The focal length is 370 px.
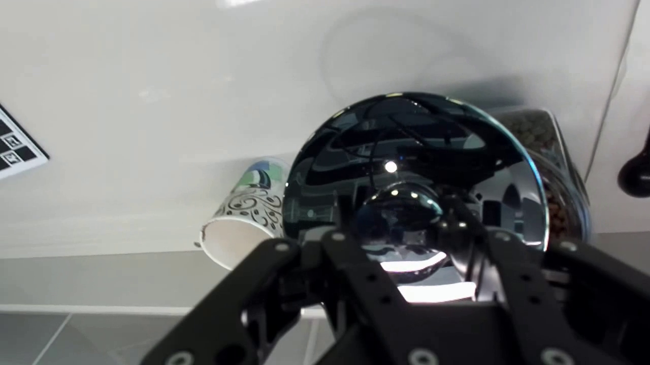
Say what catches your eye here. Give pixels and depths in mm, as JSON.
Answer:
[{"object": "silver lid", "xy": [406, 132], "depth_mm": 175}, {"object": "jar", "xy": [563, 152], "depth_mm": 260}]

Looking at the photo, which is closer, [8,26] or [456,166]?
[456,166]

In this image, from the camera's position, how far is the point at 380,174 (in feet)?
0.586

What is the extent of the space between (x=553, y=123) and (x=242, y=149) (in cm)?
31.2

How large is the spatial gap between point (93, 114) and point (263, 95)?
220mm

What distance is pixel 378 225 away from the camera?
0.168 m

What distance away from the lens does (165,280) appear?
558 mm

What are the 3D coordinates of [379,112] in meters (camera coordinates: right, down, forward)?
(0.025, -0.034, 0.178)

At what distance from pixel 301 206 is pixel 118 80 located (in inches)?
12.84

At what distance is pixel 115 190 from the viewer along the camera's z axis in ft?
1.733

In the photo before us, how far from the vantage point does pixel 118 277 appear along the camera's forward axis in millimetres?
593

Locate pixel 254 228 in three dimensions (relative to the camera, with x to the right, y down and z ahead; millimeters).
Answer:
(-78, 47, 393)

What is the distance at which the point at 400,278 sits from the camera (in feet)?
0.557

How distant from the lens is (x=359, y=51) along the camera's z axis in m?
0.336

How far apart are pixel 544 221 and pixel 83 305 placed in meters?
0.641

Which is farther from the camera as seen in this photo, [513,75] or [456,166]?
[513,75]

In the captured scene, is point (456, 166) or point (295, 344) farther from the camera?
point (295, 344)

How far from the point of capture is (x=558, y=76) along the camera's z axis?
31.9 cm
